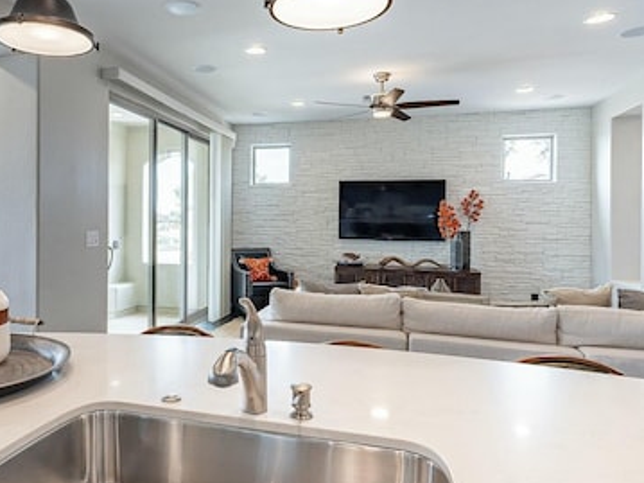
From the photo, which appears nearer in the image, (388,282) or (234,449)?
(234,449)

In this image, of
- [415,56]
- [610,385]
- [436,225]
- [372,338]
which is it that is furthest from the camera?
[436,225]

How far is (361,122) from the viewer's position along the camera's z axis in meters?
7.15

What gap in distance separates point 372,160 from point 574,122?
2.39 metres

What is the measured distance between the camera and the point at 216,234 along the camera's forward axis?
21.9 ft

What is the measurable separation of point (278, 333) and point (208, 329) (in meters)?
3.30

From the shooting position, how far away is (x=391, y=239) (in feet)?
23.5

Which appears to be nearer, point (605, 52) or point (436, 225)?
point (605, 52)

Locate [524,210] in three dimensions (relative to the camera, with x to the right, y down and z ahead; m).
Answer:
(2.41, -0.40, 6.98)

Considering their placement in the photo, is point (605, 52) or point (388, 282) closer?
point (605, 52)

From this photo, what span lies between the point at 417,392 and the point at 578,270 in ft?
20.2

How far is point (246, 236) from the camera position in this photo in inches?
294

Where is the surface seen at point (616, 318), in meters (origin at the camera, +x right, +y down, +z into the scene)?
(1.46, 0.38, 3.01)

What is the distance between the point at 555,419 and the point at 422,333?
1866 mm

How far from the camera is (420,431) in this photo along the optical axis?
115cm

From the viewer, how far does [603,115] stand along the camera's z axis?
6.50 m

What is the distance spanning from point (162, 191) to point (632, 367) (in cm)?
406

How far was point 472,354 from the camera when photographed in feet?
9.78

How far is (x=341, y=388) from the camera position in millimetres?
1390

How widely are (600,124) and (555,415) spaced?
617 centimetres

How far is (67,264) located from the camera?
334 centimetres

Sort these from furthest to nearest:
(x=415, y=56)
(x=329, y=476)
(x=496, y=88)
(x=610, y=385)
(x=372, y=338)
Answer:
(x=496, y=88), (x=415, y=56), (x=372, y=338), (x=610, y=385), (x=329, y=476)

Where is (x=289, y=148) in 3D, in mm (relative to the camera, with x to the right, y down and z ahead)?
(-502, -1338, 7383)
